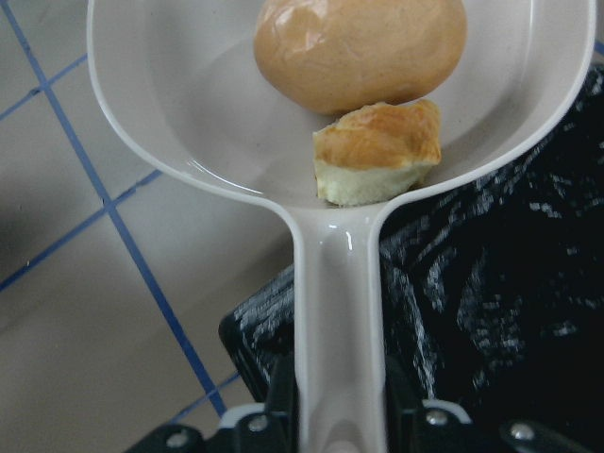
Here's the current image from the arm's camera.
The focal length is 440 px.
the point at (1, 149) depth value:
0.497 m.
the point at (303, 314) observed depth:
0.154 m.
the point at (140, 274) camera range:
0.433 m.
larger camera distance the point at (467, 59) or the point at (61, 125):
The point at (61, 125).
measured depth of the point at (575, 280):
0.264 m.
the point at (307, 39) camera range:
0.198 m.
